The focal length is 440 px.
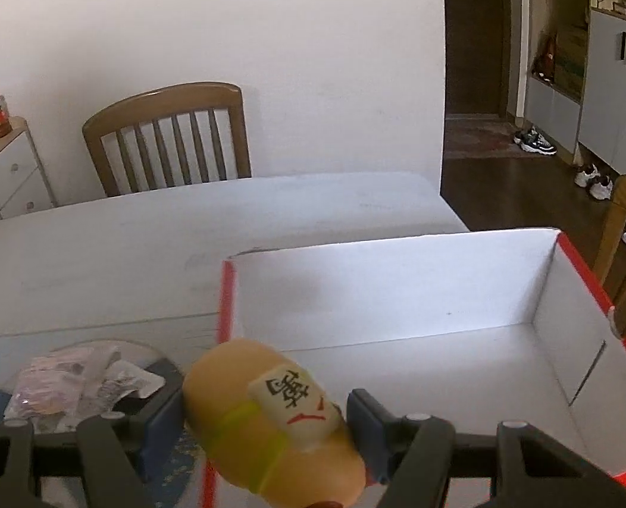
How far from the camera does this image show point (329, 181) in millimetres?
655

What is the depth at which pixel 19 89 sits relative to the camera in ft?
3.548

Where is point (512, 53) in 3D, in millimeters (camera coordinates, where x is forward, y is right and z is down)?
(2618, 1398, -1396)

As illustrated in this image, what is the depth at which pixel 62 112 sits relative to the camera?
45.47 inches

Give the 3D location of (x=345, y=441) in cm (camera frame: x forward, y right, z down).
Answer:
(11.3, 1.0, 5.1)

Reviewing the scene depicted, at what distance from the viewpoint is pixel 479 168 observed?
2372 mm

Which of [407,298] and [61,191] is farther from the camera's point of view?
[61,191]

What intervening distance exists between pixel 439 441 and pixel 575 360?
0.303m

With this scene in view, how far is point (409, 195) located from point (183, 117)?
84.9 centimetres

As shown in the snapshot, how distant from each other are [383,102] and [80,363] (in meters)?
1.161

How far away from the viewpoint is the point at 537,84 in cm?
251.6

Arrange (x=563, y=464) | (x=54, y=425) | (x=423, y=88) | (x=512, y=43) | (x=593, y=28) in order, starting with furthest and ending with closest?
(x=512, y=43) > (x=593, y=28) > (x=423, y=88) > (x=54, y=425) > (x=563, y=464)

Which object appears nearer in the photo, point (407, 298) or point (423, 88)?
point (407, 298)

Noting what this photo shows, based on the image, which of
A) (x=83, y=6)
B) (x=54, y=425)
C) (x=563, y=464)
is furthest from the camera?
(x=83, y=6)

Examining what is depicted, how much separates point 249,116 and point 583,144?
200.6 centimetres

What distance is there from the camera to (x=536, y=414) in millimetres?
316

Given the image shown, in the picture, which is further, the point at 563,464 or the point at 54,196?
the point at 54,196

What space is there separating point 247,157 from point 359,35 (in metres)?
0.486

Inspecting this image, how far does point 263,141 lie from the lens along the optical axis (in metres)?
1.302

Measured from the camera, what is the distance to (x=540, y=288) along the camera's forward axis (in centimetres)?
37.0

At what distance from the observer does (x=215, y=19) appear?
1.073 m

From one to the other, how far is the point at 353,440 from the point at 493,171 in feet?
8.212

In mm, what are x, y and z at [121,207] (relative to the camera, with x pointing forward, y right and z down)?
(649, -299, -78)
